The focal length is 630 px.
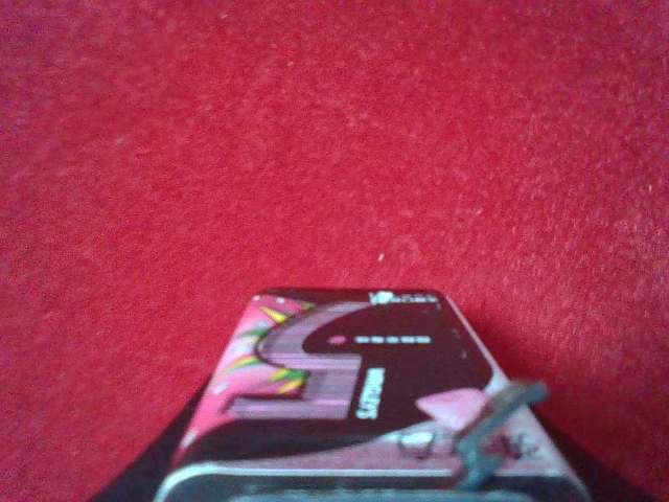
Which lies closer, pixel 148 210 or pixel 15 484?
pixel 148 210

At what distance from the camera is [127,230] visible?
0.548ft

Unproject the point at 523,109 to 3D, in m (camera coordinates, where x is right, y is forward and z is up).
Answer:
(0.045, 0.155, 0.034)

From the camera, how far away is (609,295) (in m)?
0.16

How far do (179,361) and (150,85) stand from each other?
0.07 meters

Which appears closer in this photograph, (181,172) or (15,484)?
(181,172)

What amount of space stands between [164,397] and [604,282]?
0.398ft

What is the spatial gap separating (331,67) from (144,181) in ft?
0.18

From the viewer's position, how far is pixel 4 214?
16.8 cm

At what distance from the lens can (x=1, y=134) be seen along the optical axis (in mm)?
163

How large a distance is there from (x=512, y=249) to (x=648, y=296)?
0.120 ft

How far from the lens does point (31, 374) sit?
0.584 ft

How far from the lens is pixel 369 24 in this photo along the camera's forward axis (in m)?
0.15

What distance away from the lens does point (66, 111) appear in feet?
0.53

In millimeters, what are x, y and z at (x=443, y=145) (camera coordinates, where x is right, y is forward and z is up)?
(26, 158, 26)

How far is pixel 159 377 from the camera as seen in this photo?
176 mm

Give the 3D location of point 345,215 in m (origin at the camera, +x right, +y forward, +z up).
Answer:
(0.002, 0.163, 0.009)

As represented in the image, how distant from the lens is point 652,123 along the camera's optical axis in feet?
0.51

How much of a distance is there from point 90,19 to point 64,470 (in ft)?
0.41

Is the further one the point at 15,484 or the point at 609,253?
the point at 15,484

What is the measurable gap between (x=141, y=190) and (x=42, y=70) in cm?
3.7
